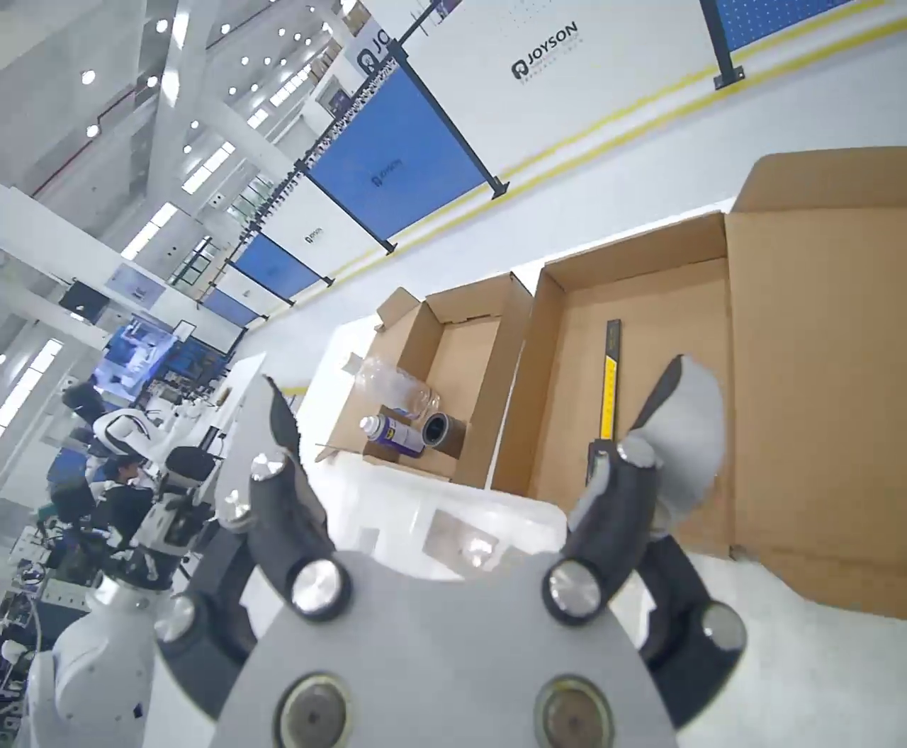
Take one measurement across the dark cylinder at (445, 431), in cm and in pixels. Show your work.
True span ≈ 4.7 cm
Endpoints: (437, 450), (452, 417)
Span in pixels = √((452 - 437)² + (450 - 417)²) = 36 px
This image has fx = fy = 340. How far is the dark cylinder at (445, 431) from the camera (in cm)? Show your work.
Depth = focal length × true span / span in pixels = 340 × 4.7 / 36 = 44.4 cm
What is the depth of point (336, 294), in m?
4.11
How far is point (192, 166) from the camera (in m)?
5.16
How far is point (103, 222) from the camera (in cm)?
500.5
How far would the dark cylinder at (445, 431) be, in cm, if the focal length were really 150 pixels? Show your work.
Depth = focal length × true span / span in pixels = 150 × 4.7 / 36 = 19.6 cm
